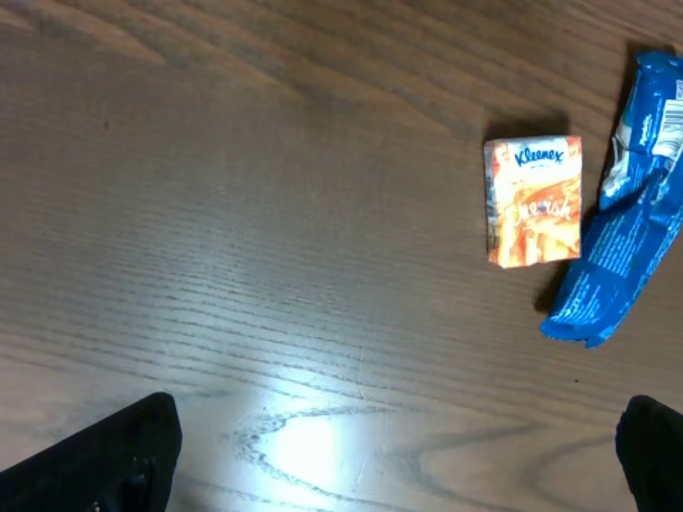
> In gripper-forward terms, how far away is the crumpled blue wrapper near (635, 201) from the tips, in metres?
Counting only the direction the gripper points, the crumpled blue wrapper near (635, 201) is ahead of the jaw tips by 0.199 metres.
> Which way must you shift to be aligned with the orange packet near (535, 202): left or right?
Aligning the TCP with the orange packet near (535, 202) requires a shift to the right.
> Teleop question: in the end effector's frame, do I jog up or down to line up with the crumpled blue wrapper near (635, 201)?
In gripper coordinates, pointing straight at the crumpled blue wrapper near (635, 201) requires the gripper to move down.
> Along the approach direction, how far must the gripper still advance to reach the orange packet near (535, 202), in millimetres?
The remaining forward travel before the fingers are even with the orange packet near (535, 202) is 183 millimetres.
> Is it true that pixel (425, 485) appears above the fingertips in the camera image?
No.
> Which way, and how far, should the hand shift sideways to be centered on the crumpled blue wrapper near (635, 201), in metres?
The side offset from the fingertips to the crumpled blue wrapper near (635, 201) works out to 0.148 metres to the right.
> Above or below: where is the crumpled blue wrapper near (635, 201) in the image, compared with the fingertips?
The crumpled blue wrapper near (635, 201) appears above the fingertips in the image.
